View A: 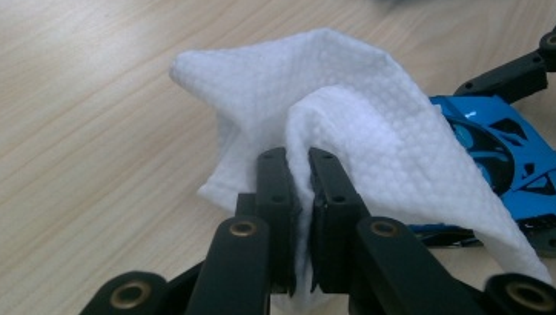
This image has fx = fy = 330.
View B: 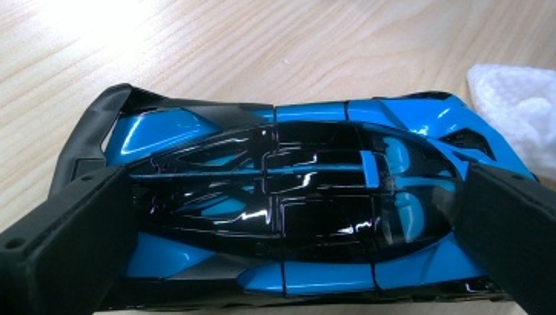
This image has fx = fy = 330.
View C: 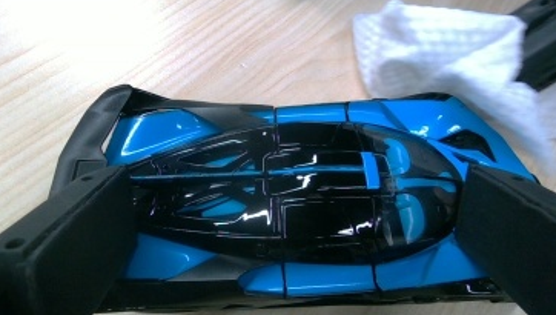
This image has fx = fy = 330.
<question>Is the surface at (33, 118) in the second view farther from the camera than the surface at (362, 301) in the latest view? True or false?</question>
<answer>true</answer>
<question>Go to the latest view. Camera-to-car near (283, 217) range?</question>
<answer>9.1 centimeters</answer>
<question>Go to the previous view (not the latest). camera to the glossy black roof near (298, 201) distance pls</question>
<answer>8.6 centimeters</answer>
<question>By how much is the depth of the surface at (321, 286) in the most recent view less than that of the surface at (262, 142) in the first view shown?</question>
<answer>2.1 centimeters</answer>
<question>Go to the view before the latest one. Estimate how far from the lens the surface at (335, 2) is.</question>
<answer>18.0 centimeters</answer>
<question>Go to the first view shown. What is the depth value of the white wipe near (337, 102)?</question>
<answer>11.4 centimeters</answer>
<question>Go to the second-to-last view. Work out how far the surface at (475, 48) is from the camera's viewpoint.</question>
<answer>16.6 centimeters</answer>
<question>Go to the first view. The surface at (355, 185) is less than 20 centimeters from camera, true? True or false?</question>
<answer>true</answer>
